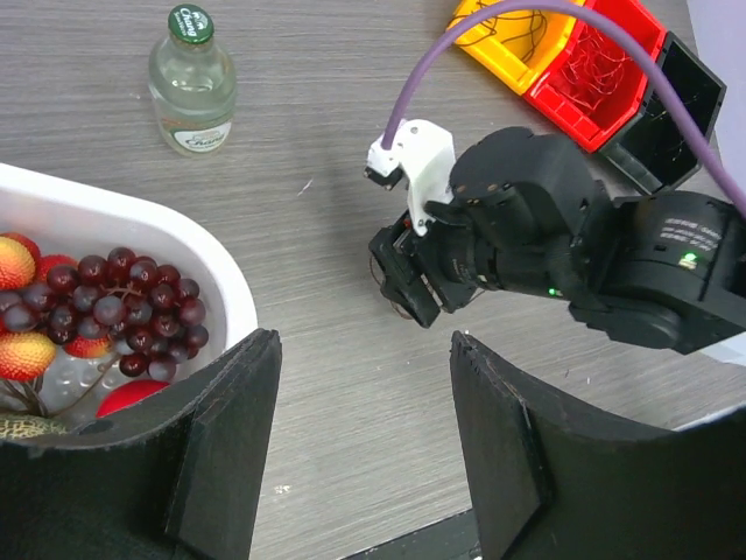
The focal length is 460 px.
**Within 5 cm, is the end effector aimed at the green cap?**
No

**How far should the end effector advance along its axis to be level with the green cap, in centimeters? Number only.**
22.7

